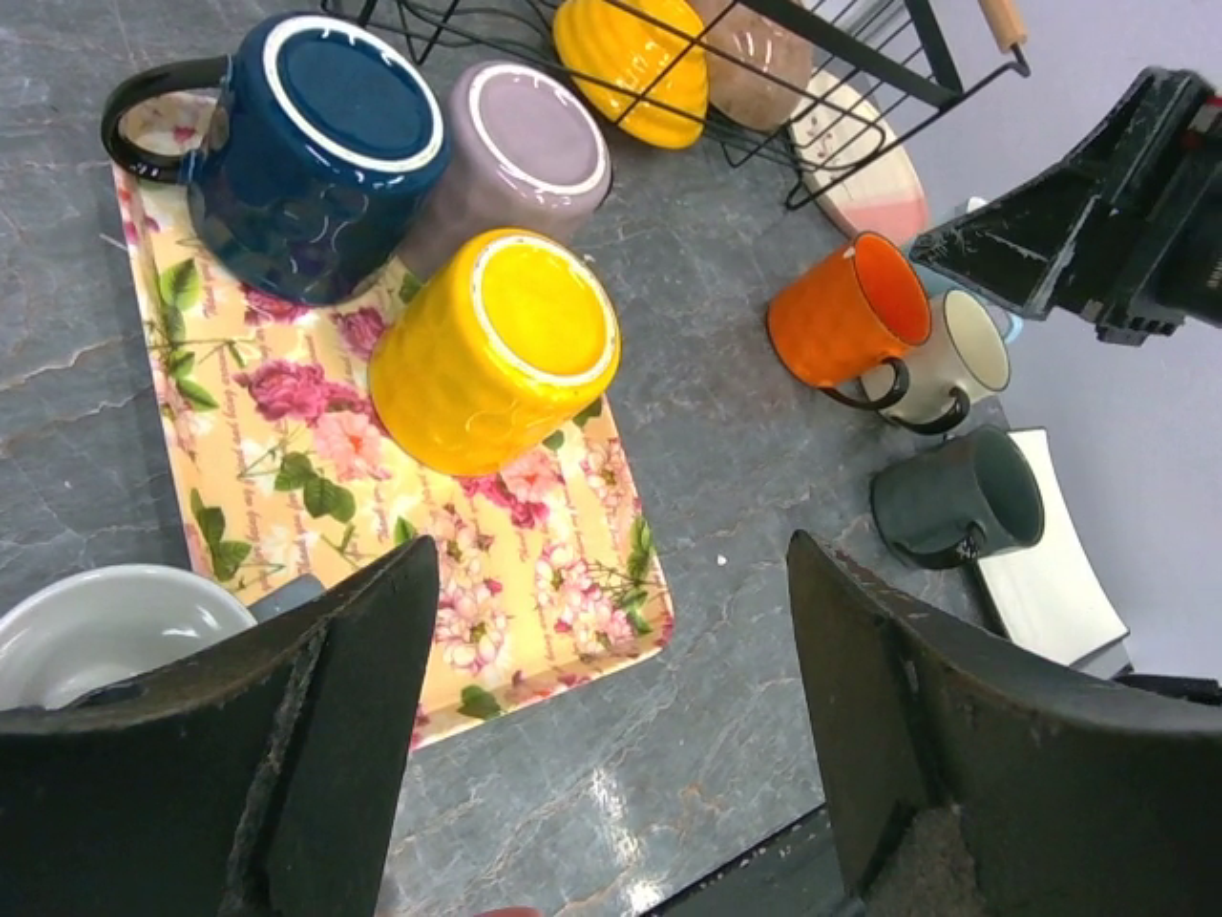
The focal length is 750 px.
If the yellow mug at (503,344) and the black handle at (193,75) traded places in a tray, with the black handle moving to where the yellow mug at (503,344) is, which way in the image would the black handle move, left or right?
right
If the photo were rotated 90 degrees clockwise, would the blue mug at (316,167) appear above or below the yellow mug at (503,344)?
above
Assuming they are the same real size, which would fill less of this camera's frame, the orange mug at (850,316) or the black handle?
the orange mug
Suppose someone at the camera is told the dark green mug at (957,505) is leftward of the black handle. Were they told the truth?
no
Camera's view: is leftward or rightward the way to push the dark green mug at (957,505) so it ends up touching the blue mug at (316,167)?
leftward
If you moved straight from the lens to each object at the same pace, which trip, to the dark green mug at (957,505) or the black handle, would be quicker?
the black handle
